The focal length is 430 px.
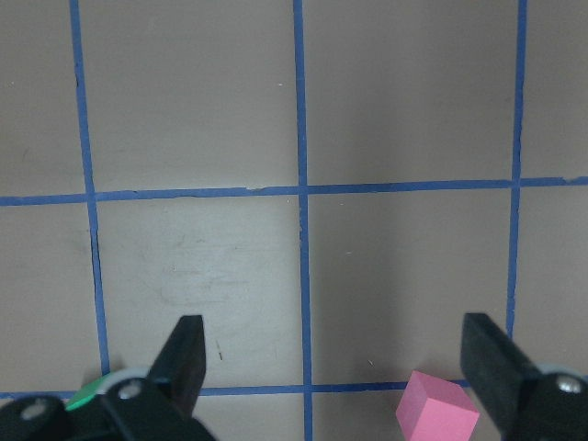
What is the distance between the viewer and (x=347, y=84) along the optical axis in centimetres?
46.7

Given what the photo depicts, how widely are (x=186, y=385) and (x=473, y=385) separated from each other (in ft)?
0.29

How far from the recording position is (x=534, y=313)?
1.649 feet

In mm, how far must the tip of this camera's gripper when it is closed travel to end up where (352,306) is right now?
350

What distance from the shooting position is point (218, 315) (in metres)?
0.50

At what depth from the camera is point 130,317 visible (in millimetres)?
500

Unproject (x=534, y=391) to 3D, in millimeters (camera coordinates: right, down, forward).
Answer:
(55, 41, 102)

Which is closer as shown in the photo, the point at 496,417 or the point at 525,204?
the point at 496,417

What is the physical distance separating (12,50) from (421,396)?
0.58 meters

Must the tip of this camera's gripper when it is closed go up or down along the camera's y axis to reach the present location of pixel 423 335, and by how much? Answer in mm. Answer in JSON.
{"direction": "down", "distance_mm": 99}

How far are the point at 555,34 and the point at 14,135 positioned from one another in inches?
23.64

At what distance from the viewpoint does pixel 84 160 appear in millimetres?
476

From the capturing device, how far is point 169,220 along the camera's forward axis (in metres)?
0.48

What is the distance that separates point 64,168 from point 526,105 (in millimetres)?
516

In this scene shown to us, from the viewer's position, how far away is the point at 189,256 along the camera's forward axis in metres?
0.49

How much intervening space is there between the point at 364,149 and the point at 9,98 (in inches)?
15.43

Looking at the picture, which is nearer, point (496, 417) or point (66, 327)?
point (496, 417)

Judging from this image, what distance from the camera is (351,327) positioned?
0.50 meters

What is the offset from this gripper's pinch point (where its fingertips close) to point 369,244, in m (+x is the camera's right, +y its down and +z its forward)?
(0.066, -0.009, 0.331)

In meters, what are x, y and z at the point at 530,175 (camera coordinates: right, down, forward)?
(0.257, -0.048, 0.481)

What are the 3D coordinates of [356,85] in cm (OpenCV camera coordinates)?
(6.0, -14.5, 46.7)

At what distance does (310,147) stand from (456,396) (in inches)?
12.65

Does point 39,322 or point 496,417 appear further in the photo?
point 39,322

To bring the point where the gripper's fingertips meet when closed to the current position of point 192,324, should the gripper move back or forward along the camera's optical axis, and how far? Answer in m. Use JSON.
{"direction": "back", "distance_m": 0.025}

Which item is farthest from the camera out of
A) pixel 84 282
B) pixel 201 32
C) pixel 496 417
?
pixel 84 282

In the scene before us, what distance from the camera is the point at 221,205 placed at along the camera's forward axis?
0.48 meters

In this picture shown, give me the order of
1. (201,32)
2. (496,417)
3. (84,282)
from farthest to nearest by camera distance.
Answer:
1. (84,282)
2. (201,32)
3. (496,417)
